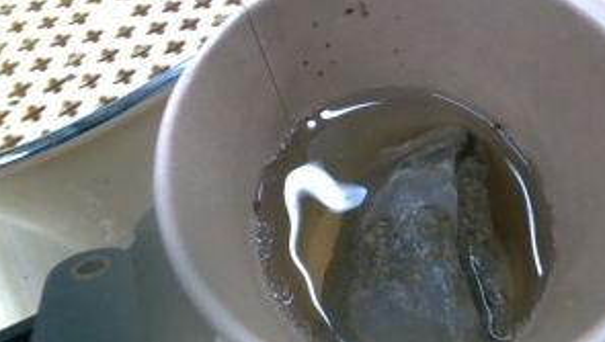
dist the surface at (x=5, y=105) to the soaked tea bag at (x=419, y=259): 5.4 in.
dist the cup at (x=407, y=84) to the perforated strainer lid at (x=68, y=23): 5.0 in.
dist the surface at (x=15, y=316) to the surface at (x=35, y=259): 1.1 in.
